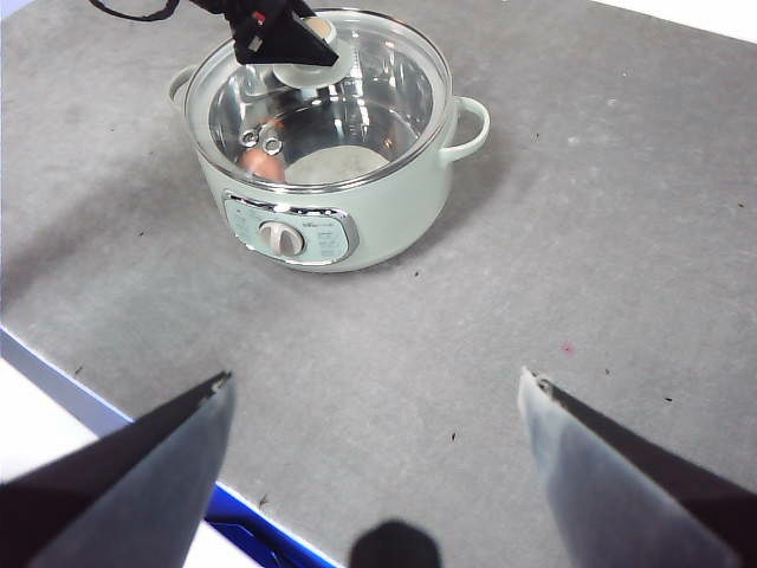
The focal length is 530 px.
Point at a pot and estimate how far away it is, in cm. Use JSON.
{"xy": [355, 224], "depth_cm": 45.0}
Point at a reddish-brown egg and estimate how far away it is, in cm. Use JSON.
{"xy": [264, 163], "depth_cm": 52.1}
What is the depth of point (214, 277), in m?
0.537
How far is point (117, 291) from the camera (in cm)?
53.3
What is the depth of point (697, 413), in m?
0.444
